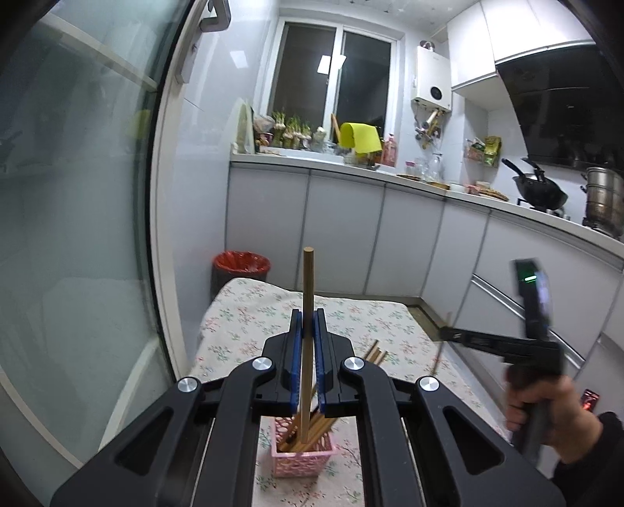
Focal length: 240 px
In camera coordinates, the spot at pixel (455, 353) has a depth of 984 mm.
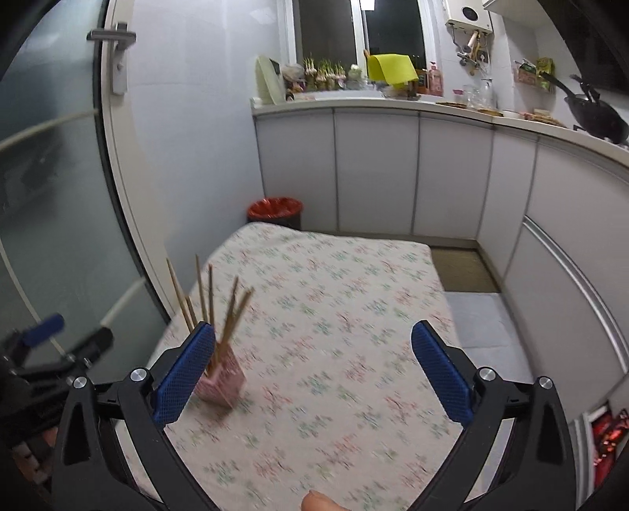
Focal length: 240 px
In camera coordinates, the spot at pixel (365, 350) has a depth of 408 mm.
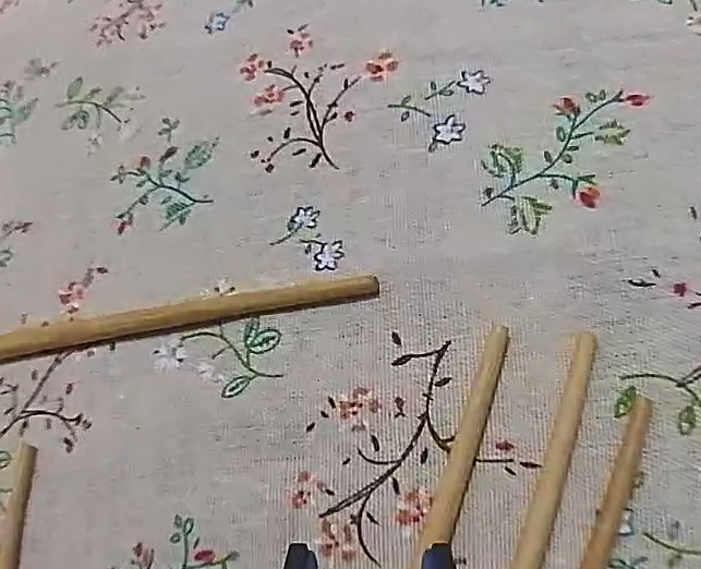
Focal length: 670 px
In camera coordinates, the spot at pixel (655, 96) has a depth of 159 mm.
